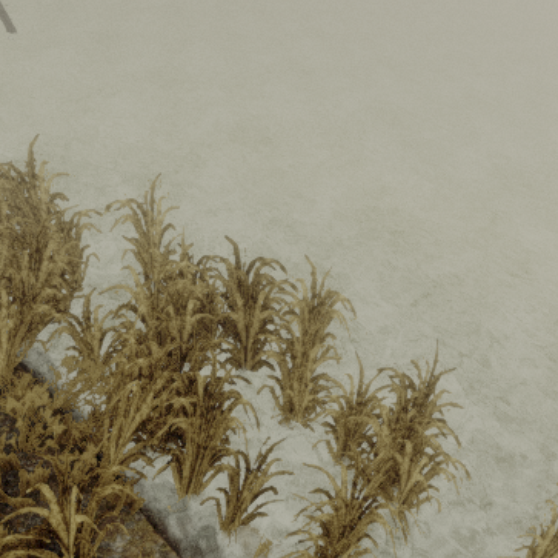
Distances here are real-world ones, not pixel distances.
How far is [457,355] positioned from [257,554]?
14.6 feet

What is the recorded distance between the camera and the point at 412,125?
1679 cm

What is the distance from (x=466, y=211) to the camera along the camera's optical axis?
11.9m

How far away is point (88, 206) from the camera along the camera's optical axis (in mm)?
10390

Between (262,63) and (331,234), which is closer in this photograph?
(331,234)

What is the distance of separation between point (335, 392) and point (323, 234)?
436cm

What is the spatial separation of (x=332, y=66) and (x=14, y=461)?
67.5 ft

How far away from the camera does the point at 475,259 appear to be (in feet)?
33.0

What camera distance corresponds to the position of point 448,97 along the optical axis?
1998cm

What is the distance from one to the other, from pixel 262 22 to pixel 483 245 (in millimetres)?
21504

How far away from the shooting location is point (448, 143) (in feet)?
51.5

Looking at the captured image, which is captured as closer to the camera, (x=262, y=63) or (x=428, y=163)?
(x=428, y=163)

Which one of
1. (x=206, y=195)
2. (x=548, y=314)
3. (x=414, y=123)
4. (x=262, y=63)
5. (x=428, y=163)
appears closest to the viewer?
(x=548, y=314)

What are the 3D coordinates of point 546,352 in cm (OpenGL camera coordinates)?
(453, -125, -776)

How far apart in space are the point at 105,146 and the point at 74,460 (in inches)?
366

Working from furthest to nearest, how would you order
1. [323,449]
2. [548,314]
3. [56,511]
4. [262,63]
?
[262,63]
[548,314]
[323,449]
[56,511]

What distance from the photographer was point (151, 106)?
611 inches

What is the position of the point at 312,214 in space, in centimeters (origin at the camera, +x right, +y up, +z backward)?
(81, 141, -1101)

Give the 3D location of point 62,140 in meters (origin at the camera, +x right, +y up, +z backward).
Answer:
(-5.15, 3.31, -12.89)

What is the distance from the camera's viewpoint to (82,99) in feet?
50.5

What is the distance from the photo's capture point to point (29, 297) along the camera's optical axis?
580 centimetres

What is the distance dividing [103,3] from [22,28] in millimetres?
6813

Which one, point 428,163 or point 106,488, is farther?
point 428,163
